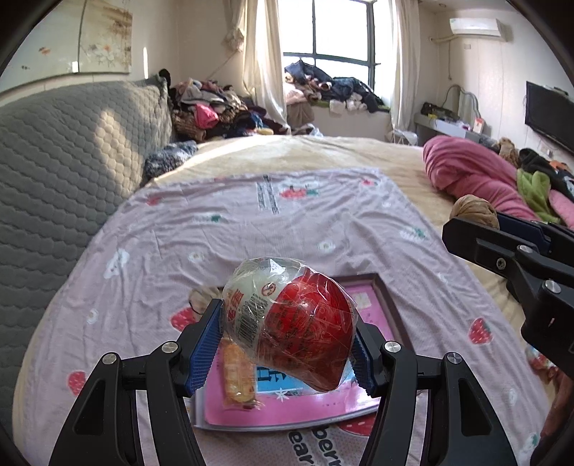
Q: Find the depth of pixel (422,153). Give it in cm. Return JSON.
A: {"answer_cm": 122.8}
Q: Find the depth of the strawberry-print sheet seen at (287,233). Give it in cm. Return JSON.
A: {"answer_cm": 48.8}
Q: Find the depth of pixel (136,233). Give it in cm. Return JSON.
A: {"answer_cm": 50.1}
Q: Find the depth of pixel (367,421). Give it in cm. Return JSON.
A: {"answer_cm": 20.5}
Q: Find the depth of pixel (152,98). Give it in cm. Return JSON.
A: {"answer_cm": 97.1}
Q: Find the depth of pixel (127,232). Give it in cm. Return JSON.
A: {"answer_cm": 50.2}
